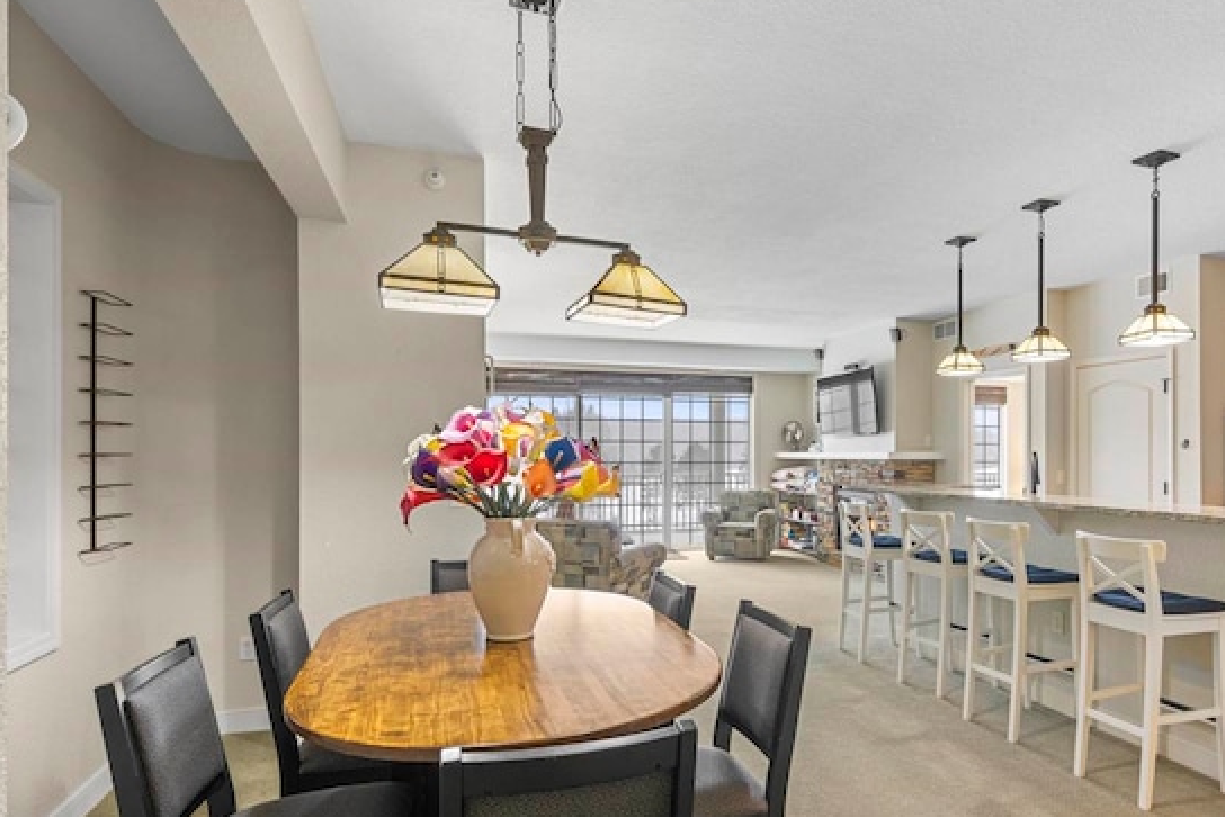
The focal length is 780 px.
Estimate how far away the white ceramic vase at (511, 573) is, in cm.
189.0
